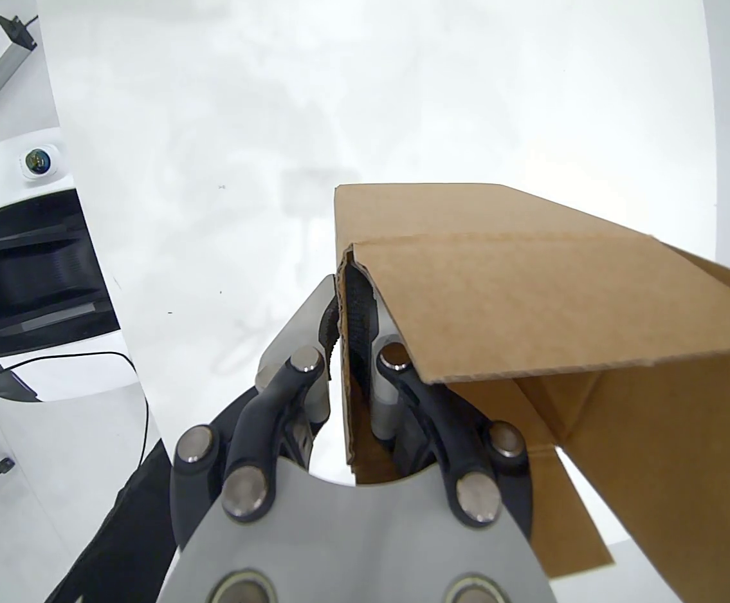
The camera sees the spot at pixel (115, 285) at a depth of 283 millimetres.
From the spot at pixel (362, 177) to the spot at pixel (73, 33) it is 273 millimetres.
The camera is separated from the spot at pixel (289, 97) by 245 millimetres.
From the viewpoint of this photo, the spot at pixel (327, 67) is 239 millimetres away.
The estimated depth of the spot at pixel (362, 177) from the camera is 262 millimetres.
Comparing how far the spot at pixel (515, 565) and the spot at pixel (482, 168) are from the camera, the nearer is the spot at pixel (515, 565).
